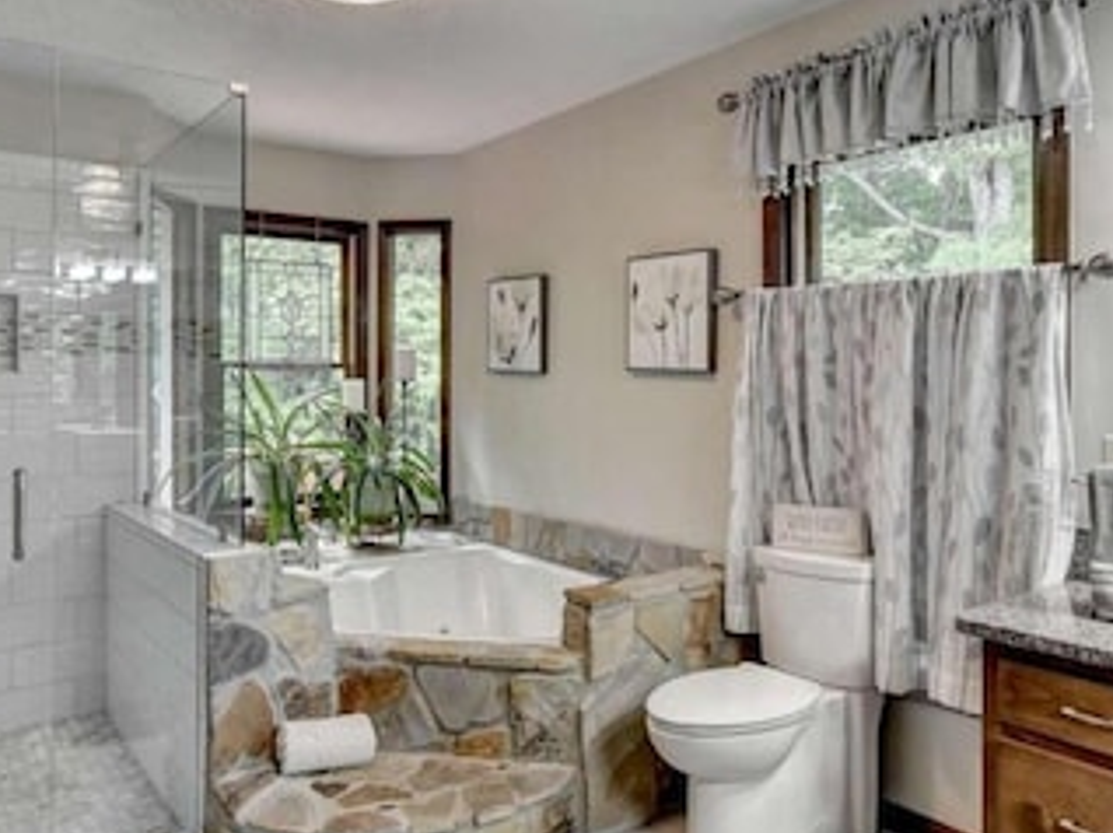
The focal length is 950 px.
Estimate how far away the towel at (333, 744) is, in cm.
263.3
